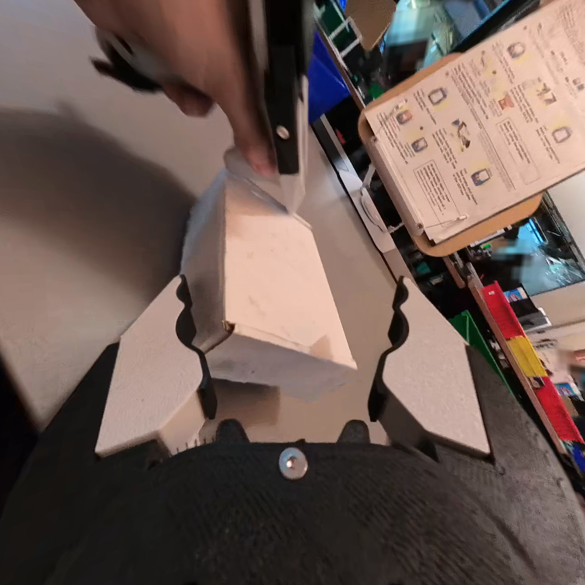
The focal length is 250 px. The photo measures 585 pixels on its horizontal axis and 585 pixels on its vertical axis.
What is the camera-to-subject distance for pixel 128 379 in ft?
0.23

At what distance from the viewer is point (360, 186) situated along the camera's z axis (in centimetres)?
67.6

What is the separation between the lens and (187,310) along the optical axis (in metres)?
0.10

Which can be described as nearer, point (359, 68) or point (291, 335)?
point (291, 335)

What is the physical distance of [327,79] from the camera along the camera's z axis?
1.447ft

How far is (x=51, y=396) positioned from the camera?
0.381ft

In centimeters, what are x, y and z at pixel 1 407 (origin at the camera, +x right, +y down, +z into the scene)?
(-12.5, 5.0, 10.6)

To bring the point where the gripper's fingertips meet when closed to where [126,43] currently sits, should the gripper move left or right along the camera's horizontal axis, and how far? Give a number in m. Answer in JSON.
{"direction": "left", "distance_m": 0.090}

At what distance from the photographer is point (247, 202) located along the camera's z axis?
18.6 cm

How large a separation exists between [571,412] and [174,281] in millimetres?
5273

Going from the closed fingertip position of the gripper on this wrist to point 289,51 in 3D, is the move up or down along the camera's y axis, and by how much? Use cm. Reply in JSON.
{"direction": "up", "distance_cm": 9.3}

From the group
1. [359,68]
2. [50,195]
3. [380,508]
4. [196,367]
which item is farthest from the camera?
[359,68]

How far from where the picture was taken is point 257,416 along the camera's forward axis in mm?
189

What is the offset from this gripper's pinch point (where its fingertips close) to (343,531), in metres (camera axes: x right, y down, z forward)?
(0.009, 0.055, -0.111)

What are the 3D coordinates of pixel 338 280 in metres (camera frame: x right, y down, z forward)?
(0.069, -0.018, 0.372)

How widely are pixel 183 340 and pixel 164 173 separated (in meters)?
0.19

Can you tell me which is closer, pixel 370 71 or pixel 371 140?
pixel 371 140

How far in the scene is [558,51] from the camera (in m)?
0.45

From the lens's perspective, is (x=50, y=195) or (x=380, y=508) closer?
(x=380, y=508)

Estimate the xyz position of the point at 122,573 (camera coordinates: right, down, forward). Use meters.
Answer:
(-0.026, 0.043, 0.037)

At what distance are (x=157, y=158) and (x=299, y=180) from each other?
13.4 centimetres

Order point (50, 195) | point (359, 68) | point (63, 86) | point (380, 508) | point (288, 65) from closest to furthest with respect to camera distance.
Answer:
1. point (380, 508)
2. point (288, 65)
3. point (50, 195)
4. point (63, 86)
5. point (359, 68)

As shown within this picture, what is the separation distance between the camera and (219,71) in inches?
4.87

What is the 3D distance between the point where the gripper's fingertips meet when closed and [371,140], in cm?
45.3

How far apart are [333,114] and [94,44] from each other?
2.23 m

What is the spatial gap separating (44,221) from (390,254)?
0.64m

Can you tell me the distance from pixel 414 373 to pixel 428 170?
1.742ft
